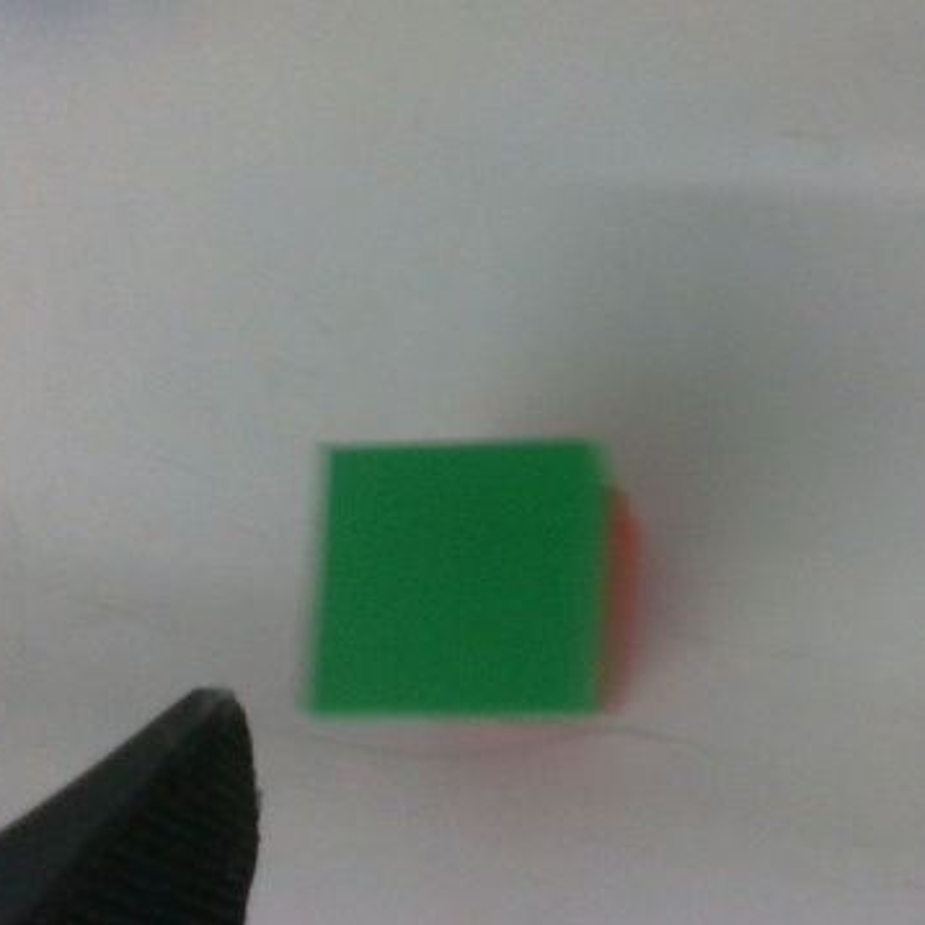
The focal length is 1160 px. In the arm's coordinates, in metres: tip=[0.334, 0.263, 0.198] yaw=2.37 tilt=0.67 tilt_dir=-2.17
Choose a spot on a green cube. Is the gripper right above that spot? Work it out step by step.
Green cube: at (458, 611)
Where the gripper would land: (661, 817)
Error right in the image: about -0.030 m
Error up in the image: about 0.032 m
Image right, in the arm's axes = (cos(yaw), sin(yaw)) = (cos(2.37), sin(2.37)) = (-0.717, 0.697)
Image up, in the arm's axes = (-sin(yaw), cos(yaw)) = (-0.697, -0.717)
Move = error right * image right + error up * image up = -0.030 * (-0.717, 0.697) + 0.032 * (-0.697, -0.717) = (-0.001, -0.044) m
New position = tip + move = (0.334, 0.263) + (-0.001, -0.044) = (0.333, 0.219) m
Distance to move = sqrt((-0.001)^2 + (-0.044)^2) = 0.044 m
Lined up (within 0.02 m)? 0.044 >= 0.02, so no
